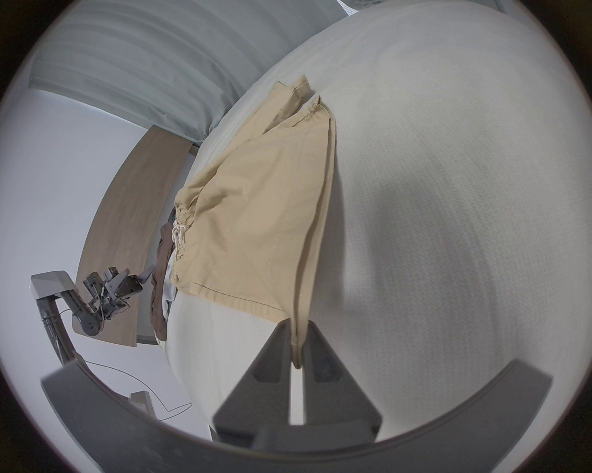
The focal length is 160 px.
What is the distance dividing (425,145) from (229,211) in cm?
20.1

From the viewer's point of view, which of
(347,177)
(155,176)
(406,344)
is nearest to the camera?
(406,344)

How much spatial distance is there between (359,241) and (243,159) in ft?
0.483

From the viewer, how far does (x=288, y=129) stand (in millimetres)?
161

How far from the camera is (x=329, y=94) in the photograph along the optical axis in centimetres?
15.7

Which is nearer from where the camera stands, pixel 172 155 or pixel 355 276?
pixel 355 276

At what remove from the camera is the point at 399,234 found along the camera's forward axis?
7.9 cm

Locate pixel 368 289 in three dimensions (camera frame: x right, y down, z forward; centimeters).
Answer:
(4.1, 2.9, 8.3)

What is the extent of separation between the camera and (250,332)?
5.42 inches

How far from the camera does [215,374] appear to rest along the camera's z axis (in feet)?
0.518

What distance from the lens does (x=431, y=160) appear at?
73 millimetres

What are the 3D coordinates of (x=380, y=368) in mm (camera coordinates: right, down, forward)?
(45, 70, 64)

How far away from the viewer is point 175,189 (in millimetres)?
931

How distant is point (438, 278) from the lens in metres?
0.060

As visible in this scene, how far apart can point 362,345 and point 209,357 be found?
8.60 inches

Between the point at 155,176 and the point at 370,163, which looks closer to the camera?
the point at 370,163

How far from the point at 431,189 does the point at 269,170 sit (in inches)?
5.01

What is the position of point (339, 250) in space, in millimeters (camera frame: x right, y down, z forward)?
(29, 9, 103)

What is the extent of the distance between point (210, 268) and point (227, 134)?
0.545m

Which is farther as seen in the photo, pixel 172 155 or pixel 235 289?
pixel 172 155

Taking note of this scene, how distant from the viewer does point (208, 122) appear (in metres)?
0.983

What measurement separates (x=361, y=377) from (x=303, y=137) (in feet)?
0.606

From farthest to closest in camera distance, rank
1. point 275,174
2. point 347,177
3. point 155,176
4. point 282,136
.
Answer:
point 155,176, point 282,136, point 275,174, point 347,177
